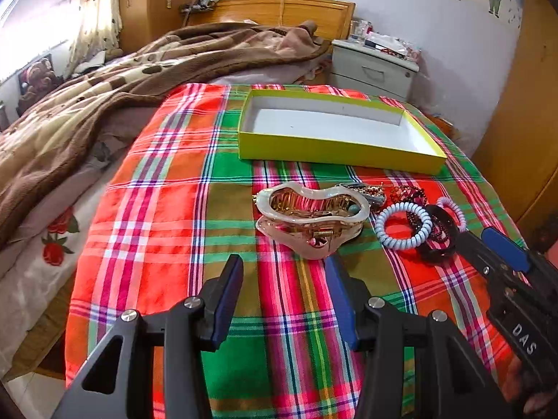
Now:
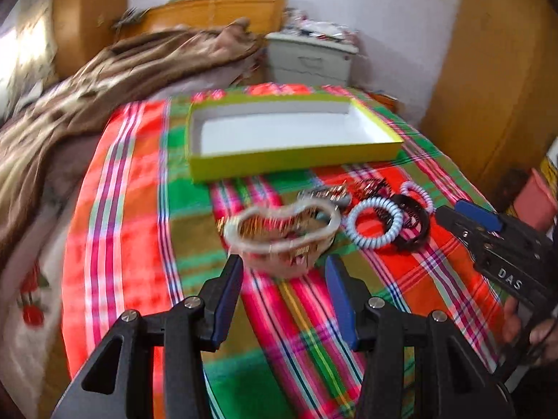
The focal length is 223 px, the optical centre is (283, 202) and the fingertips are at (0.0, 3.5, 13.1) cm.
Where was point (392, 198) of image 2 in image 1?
[426, 207]
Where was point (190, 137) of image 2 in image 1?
[245, 118]
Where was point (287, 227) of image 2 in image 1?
[318, 211]
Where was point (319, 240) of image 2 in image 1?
[344, 225]
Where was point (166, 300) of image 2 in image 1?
[187, 251]
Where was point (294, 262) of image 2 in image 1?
[317, 244]
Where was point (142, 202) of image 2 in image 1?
[187, 165]
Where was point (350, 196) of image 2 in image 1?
[385, 197]
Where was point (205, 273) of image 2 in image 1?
[231, 236]
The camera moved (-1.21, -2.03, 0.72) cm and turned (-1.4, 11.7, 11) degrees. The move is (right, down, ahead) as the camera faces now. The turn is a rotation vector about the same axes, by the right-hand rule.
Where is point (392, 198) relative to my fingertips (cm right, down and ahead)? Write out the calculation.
In image 1: (426, 207)
Lens distortion: too large to triangulate
Estimated depth: about 21.1 cm
Right of the camera: about 11.3 cm
Down from the camera: about -0.4 cm
Offset = (right, down, depth) - fingertips = (11.3, -0.4, 21.1) - (0.0, 3.5, 13.1) = (11.3, -3.9, 8.0) cm
Between the fingers? no
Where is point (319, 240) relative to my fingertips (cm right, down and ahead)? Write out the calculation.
In image 1: (344, 225)
Lens distortion: small
Without the rotation = (344, 225) rotated by (1.4, -11.7, -11) degrees = (300, 211)
Disparity in y = 211 - 240 = -29 px
Pixels from centre = 211 - 202 = 9 px
Depth = (focal length * move down - pixels from centre * move ahead) / disparity = (223 * (-2.03) - 9 * 0.72) / (-29) = (-452.69 - 6.48) / (-29) = -459.17 / (-29) = 15.8 cm
Right of the camera = (x - centre x) * depth / focal length = (319 - 283) * 15.8 / 223 = 2.6 cm
Down from the camera = (y - centre y) * depth / focal length = (240 - 202) * 15.8 / 223 = 2.7 cm
Offset = (right, down, depth) - fingertips = (2.6, 2.7, 15.8) - (0.0, 3.5, 13.1) = (2.6, -0.8, 2.7) cm
Between the fingers? no
